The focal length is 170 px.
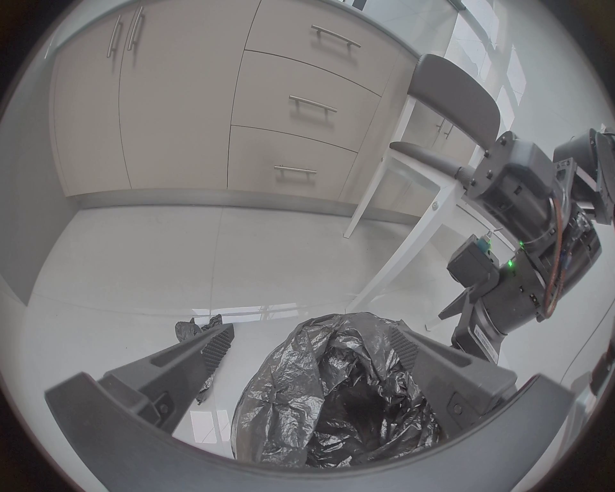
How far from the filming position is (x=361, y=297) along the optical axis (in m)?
0.395

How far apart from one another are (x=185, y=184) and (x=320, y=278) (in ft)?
1.864

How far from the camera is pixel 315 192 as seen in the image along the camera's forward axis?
0.655 m

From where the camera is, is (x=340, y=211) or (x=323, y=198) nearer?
(x=323, y=198)

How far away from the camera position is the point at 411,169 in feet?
1.560

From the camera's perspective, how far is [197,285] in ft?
1.264

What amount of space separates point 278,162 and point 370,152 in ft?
1.172

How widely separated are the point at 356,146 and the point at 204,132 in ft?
1.689

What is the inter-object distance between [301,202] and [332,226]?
0.181 meters

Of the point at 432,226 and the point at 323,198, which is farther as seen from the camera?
the point at 323,198

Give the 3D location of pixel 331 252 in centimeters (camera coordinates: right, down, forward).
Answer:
(9.5, 2.2, 63.2)

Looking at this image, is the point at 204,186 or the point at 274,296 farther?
the point at 204,186

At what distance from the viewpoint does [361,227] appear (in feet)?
2.747

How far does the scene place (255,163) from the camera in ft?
1.657

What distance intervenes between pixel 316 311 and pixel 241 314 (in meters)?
0.201

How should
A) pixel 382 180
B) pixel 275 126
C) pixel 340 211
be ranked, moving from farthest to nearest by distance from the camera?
1. pixel 340 211
2. pixel 382 180
3. pixel 275 126

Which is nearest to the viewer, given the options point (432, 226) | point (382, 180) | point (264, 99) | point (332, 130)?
point (432, 226)

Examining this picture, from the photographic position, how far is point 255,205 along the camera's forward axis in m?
0.685

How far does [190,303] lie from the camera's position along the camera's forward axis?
0.347m

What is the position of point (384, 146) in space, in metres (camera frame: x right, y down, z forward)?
(0.312, -0.399, 0.561)

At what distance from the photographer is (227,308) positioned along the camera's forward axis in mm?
374

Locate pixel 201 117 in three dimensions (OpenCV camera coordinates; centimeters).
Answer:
(-30.1, -37.2, 34.7)

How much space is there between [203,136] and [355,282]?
0.684 meters
